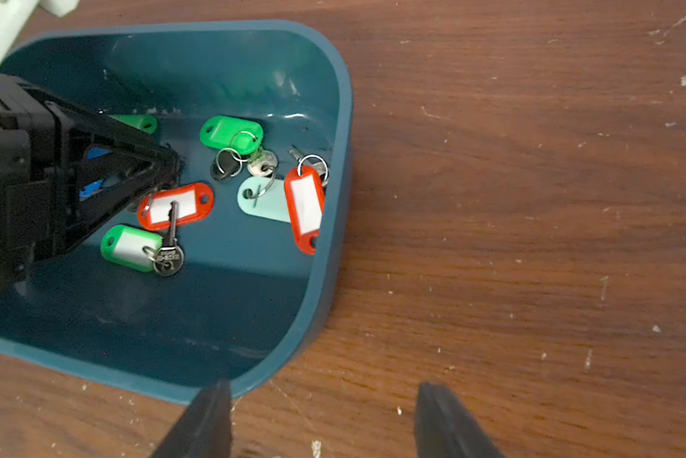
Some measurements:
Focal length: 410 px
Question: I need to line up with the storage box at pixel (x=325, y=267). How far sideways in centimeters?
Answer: 0.8 centimetres right

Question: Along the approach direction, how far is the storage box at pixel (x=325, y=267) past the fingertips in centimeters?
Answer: 6.8 centimetres

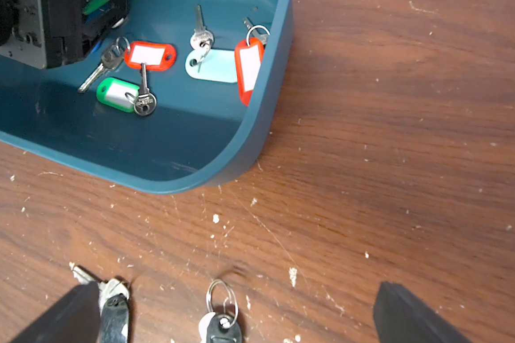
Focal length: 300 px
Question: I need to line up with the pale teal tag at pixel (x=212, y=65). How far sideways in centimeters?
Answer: 1.0 centimetres left

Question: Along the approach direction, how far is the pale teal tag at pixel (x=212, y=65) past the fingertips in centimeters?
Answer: 16.6 centimetres

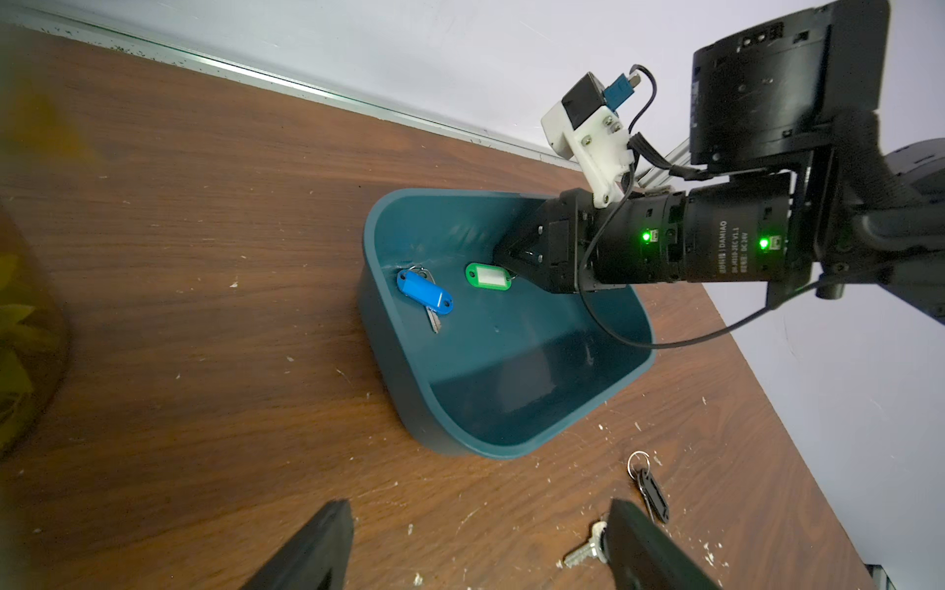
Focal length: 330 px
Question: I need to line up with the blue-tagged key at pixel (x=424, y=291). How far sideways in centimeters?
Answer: 3.8 centimetres left

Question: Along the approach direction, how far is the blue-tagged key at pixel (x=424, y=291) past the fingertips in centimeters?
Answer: 17.8 centimetres

